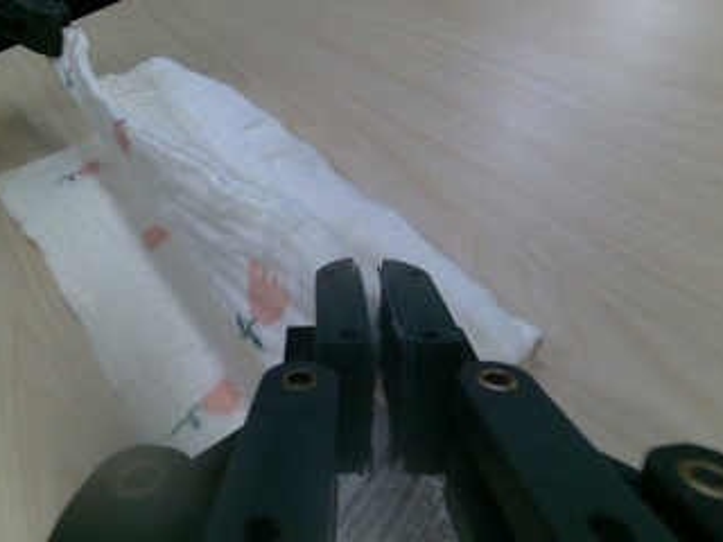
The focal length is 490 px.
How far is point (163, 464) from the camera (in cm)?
5.7
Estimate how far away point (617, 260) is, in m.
0.187
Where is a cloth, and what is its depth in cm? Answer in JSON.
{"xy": [186, 215], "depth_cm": 19.2}
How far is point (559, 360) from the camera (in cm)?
16.5
